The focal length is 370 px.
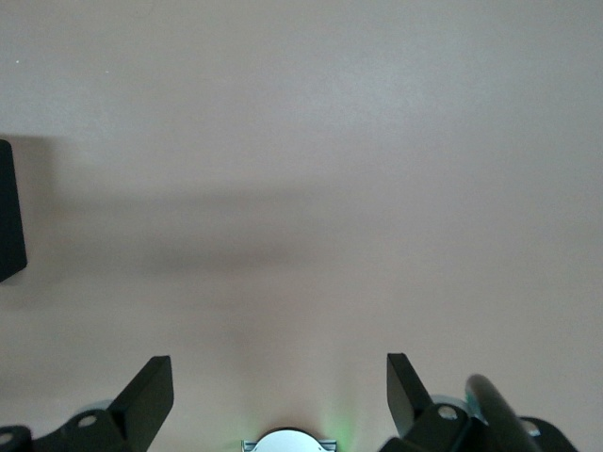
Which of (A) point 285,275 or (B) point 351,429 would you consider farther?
(B) point 351,429

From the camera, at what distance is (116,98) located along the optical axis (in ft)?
1.889

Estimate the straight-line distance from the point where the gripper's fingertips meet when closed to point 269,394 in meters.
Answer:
0.601

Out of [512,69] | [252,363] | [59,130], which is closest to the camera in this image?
[512,69]

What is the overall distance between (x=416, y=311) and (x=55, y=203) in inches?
25.92

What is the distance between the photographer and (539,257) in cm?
61.1

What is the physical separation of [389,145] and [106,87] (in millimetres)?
457

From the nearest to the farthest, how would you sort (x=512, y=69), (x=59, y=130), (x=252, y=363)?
(x=512, y=69)
(x=59, y=130)
(x=252, y=363)

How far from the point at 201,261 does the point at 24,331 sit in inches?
15.09

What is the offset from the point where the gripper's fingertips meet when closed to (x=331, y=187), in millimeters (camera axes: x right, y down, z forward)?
(55, -124, 434)

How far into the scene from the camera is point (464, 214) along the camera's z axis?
23.56 inches

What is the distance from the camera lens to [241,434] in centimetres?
72.8

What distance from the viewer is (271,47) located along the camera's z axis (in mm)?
548

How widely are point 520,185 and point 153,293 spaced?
655mm

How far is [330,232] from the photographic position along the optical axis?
616 mm

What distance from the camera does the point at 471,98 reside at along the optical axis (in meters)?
0.554

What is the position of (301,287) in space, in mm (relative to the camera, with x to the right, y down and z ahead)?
(-3, 106, 643)

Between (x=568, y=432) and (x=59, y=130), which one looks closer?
(x=59, y=130)

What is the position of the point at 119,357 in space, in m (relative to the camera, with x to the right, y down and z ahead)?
(-0.355, 0.250, 0.696)

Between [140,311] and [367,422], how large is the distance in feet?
1.589

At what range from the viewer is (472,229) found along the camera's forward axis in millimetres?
604

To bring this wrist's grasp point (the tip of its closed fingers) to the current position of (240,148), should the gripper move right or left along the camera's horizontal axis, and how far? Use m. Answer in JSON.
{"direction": "left", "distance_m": 0.091}

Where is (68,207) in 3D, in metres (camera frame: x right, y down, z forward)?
(-0.407, -0.034, 0.625)

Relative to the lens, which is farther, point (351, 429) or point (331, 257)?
point (351, 429)

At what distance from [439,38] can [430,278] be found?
38.0 cm

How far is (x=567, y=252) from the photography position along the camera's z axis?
23.90 inches

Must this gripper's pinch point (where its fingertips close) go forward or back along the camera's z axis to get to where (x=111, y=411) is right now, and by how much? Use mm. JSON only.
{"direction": "back", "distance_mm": 49}
